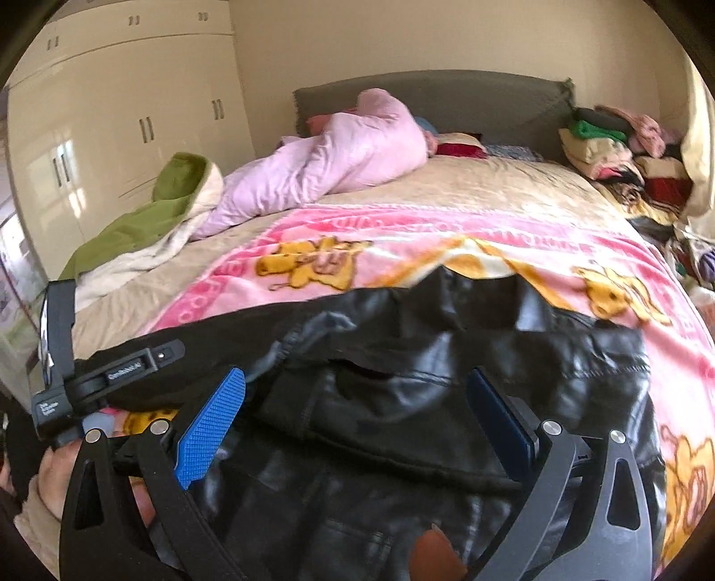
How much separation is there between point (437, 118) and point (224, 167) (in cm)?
195.7

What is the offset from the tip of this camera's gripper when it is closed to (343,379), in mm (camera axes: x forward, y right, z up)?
(110, -12, -41)

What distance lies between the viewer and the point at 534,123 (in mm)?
1254

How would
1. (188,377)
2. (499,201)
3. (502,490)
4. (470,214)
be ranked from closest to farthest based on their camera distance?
(502,490)
(188,377)
(470,214)
(499,201)

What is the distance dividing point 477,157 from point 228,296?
4.867 feet

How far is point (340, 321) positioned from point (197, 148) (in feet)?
8.105

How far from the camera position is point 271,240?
601 millimetres

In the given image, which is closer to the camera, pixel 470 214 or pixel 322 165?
pixel 470 214

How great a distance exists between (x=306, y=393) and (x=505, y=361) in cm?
19.1

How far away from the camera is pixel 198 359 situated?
29.5 centimetres

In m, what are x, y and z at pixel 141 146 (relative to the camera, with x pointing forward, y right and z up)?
(1.405, -1.645, 1.130)

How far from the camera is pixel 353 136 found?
83.7 cm

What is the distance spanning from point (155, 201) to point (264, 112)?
209.9cm

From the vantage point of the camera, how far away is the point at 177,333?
34.8 centimetres

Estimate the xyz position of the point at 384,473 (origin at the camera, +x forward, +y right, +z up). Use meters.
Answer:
(0.187, 0.024, -0.147)

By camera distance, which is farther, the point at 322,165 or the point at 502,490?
the point at 322,165

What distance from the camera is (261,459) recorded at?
0.205 metres

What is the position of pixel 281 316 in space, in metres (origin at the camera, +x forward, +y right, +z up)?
(0.334, -0.091, -0.029)

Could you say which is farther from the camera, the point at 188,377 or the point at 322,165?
the point at 322,165

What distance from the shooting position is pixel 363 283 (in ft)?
1.425

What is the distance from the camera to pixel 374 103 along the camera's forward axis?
1.056 meters

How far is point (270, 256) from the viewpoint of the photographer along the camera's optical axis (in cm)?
51.4

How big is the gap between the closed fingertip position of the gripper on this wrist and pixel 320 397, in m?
0.116

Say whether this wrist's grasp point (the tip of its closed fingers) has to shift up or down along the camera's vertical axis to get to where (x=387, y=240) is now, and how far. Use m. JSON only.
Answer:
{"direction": "up", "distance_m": 0.140}

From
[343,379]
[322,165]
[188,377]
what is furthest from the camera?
[322,165]

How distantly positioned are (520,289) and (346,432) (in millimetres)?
270

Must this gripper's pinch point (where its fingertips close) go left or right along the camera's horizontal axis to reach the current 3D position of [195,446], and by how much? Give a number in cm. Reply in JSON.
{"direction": "left", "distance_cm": 5.3}
